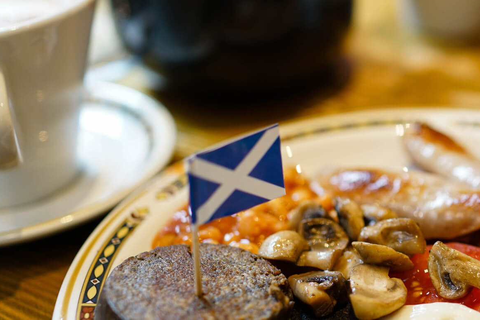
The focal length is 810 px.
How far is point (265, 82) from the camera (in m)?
0.477
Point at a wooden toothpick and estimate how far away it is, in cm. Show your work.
Location: (197, 260)
Endpoints: (194, 223), (199, 296)
Span in the image = √((199 − 194)² + (296 − 223)²) = 73 px
Actual span ≈ 2.7 cm
Distance from the camera = focal length × actual span / span in the image = 810 × 2.7 / 73 = 30.0 cm
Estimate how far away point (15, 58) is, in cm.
35.6
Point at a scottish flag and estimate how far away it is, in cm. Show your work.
Location: (235, 176)
Endpoints: (190, 205), (279, 148)
Span in the image = √((279 − 190)² + (205 − 148)²) = 106 px
Actual span ≈ 4.0 cm
Distance from the camera = focal length × actual span / span in the image = 810 × 4.0 / 106 = 30.6 cm
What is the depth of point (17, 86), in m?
0.364
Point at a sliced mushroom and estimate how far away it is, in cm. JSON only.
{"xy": [460, 272], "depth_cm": 31.8}
